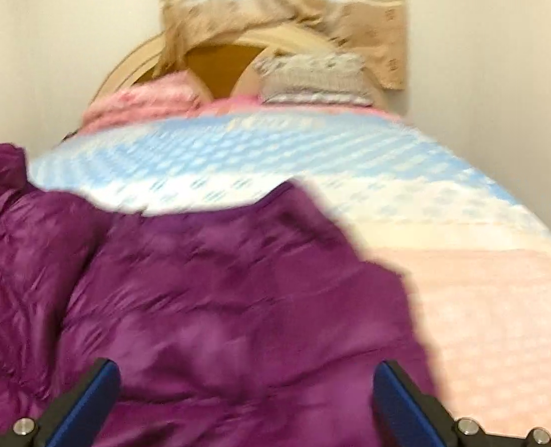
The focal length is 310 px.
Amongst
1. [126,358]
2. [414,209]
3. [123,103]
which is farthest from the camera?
[123,103]

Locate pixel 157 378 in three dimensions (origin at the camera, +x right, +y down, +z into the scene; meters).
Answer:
(-0.065, 0.085, 0.146)

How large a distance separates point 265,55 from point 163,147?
3.689 feet

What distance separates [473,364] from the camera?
179mm

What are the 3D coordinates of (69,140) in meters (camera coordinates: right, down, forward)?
(-0.952, -0.443, 1.190)

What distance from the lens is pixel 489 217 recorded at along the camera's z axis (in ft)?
1.350

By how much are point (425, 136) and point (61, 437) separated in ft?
3.719

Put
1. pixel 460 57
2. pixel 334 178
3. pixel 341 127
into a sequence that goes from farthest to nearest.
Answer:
1. pixel 460 57
2. pixel 341 127
3. pixel 334 178

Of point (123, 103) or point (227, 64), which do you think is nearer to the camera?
point (123, 103)

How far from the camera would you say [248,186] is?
0.491 meters

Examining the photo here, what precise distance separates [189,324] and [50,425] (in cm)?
12.7

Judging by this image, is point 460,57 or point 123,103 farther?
point 460,57

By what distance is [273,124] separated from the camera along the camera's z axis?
0.955 m

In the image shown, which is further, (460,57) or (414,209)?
(460,57)

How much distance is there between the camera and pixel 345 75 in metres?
1.458

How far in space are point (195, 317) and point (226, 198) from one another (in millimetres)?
286

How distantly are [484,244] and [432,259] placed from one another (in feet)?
0.378

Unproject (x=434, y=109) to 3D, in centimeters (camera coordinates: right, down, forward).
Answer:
(101.1, -75.7, 167.7)

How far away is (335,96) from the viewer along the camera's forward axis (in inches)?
55.63

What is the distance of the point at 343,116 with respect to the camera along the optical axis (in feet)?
3.644

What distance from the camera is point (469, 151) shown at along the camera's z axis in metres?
1.732

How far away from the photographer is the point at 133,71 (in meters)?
1.567

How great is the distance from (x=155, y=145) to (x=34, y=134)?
5.859ft
